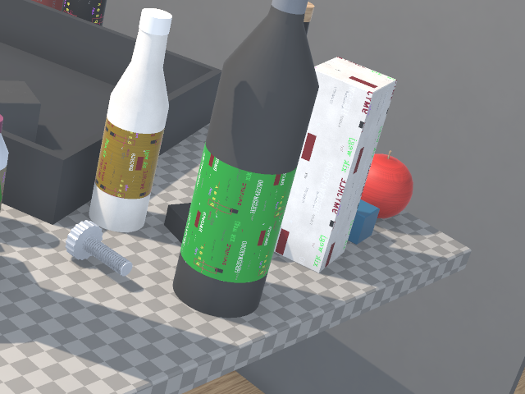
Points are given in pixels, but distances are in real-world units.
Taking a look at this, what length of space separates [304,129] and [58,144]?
41.5cm

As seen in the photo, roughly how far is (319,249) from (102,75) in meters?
0.499

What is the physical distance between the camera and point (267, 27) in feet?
2.934

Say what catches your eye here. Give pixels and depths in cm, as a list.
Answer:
- box [334,162]: 106.1 cm

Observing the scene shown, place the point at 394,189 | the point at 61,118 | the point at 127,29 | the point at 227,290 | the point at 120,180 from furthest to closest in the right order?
the point at 127,29, the point at 61,118, the point at 394,189, the point at 120,180, the point at 227,290

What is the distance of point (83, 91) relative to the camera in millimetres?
1397

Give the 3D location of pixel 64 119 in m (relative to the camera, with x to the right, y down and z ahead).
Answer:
(-0.249, -0.097, 1.302)

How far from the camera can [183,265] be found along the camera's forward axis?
99.0cm

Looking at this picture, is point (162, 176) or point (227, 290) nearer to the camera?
point (227, 290)

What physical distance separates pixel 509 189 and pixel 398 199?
37.7 cm

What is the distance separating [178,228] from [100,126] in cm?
26.8

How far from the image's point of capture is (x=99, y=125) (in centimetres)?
131.2

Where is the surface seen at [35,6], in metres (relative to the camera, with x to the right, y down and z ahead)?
(-0.316, -0.265, 1.447)

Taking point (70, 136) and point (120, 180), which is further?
point (70, 136)

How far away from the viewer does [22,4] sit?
1453mm

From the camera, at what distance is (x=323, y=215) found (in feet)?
3.561

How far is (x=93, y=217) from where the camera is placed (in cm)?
109.3

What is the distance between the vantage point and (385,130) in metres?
1.673
